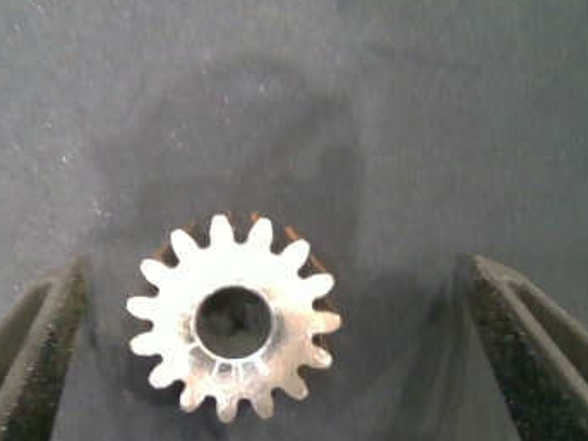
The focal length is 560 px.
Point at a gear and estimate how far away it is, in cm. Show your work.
Pixel: (228, 275)
Endpoints: (225, 217), (241, 399)
Size in the image = sqrt((241 - 225)^2 + (399 - 217)^2) = 183 px
Actual size ≈ 3.8 cm
Depth = focal length * actual size / size in the image = 560 * 3.8 / 183 = 11.6 cm
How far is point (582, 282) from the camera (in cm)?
13.2
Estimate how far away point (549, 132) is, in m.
0.125
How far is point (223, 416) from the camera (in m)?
0.118
